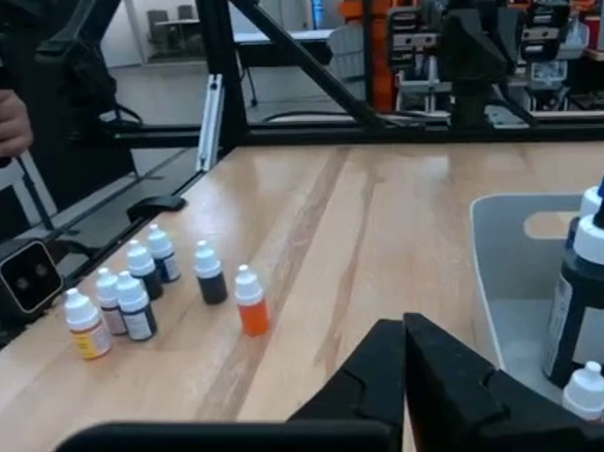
1. Length of the small bottle at (x=85, y=324)? Report lengths in centimetres. Return JSON.
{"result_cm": 4.7}
